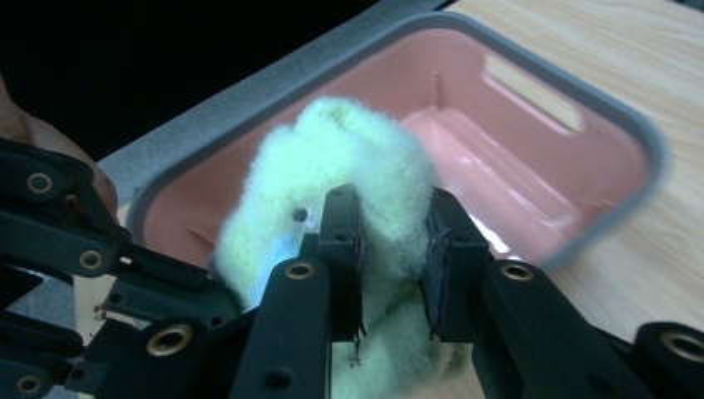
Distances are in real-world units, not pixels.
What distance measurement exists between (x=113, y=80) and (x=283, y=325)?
118.4 cm

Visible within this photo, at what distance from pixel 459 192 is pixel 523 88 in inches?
3.29

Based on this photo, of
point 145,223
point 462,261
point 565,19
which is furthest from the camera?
point 565,19

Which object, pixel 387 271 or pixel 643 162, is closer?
pixel 387 271

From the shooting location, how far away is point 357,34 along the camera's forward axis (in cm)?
128.2

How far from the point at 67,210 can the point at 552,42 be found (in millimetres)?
385

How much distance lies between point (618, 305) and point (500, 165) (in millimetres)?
118

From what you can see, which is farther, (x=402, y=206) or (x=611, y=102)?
(x=611, y=102)

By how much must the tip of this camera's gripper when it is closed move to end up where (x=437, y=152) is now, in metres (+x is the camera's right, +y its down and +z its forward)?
(0.063, -0.045, 0.188)

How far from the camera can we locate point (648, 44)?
0.306 m

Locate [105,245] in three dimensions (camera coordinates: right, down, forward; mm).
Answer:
(-67, 13, 97)

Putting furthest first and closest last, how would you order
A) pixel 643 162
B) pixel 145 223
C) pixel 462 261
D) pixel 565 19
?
pixel 565 19 > pixel 145 223 > pixel 643 162 > pixel 462 261

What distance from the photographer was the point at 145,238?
235mm

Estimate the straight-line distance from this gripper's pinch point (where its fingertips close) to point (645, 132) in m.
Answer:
0.149

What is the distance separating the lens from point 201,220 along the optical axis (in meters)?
0.283

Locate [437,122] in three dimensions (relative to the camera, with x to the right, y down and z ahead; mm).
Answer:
(75, -67, 315)

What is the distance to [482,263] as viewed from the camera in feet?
0.242

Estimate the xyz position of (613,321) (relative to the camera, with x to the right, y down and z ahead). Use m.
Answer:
(0.154, 0.072, 0.210)

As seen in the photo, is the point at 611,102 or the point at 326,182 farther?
the point at 611,102

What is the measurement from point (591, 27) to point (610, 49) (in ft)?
0.107

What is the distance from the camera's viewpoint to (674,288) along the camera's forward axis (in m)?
0.211

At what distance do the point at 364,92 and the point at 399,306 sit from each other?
224 mm

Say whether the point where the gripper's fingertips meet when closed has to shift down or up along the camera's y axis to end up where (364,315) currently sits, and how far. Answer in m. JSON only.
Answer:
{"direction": "down", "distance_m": 0.021}

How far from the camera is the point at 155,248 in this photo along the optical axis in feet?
0.783

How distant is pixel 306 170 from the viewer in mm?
91

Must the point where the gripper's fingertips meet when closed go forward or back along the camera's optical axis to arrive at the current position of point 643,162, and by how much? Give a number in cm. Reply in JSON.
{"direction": "forward", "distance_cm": 6.3}

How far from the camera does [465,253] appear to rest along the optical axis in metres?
0.074
